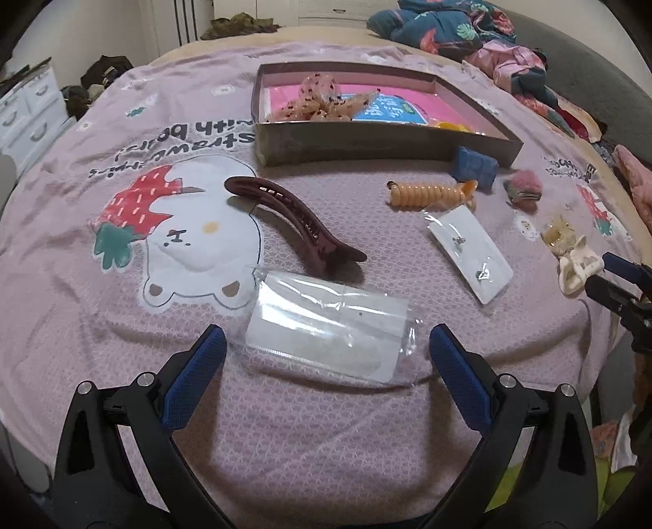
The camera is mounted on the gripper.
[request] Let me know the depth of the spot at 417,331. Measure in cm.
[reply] 12.1 centimetres.
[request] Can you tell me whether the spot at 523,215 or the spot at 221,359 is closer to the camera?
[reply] The spot at 221,359.
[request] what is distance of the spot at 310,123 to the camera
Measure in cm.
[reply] 16.8 centimetres.
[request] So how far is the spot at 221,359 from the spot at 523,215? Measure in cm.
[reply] 27.2 centimetres.
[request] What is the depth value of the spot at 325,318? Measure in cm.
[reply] 11.0 centimetres.
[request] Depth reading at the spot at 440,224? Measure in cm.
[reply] 15.2 centimetres.
